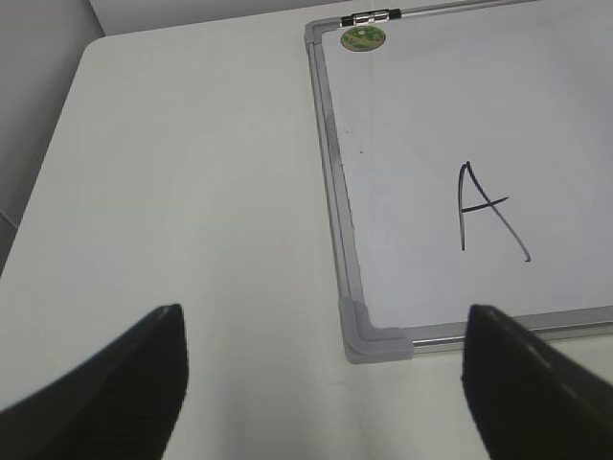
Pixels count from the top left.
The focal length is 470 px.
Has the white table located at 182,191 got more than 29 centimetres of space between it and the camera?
yes
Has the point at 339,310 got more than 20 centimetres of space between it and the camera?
yes
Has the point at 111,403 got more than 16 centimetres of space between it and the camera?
no
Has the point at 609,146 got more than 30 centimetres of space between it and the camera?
yes
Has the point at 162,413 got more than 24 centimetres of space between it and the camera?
no
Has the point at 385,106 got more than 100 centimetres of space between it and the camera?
no
